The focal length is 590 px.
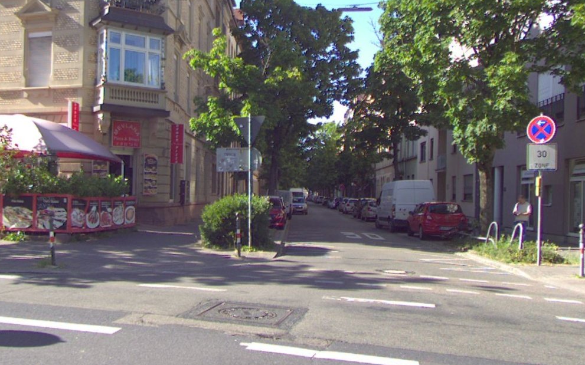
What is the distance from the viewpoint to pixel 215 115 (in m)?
20.2

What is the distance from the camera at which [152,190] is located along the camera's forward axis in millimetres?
22756

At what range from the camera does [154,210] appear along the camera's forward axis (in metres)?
23.1

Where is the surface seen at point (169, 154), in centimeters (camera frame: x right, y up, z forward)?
(-510, 114, 2370)

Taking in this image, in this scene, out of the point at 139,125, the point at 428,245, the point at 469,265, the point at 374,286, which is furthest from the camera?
the point at 139,125

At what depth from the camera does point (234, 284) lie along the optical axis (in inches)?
365

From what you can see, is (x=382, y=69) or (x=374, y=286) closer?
(x=374, y=286)

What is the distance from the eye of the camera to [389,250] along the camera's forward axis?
16.8 meters

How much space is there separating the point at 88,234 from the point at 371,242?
29.9 ft

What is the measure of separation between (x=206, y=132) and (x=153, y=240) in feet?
20.2

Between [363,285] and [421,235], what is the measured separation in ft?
53.2

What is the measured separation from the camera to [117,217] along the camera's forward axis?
1823 cm

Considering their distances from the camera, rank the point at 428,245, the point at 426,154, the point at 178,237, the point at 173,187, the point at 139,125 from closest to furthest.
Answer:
the point at 178,237 → the point at 428,245 → the point at 139,125 → the point at 173,187 → the point at 426,154

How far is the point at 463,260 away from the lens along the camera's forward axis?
15.1 m

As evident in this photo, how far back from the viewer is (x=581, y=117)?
21.8 metres

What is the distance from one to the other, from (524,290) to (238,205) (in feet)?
24.1

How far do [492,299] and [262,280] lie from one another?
11.3 ft

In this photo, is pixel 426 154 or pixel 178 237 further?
pixel 426 154

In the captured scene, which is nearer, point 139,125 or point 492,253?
point 492,253

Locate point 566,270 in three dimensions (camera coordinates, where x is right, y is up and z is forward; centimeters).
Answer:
(561, -177, 1335)

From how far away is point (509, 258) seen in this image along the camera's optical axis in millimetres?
14908

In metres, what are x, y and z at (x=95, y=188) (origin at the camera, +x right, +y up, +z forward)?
(-5.73, -0.17, 16.45)

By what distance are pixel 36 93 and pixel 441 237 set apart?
16.6 meters
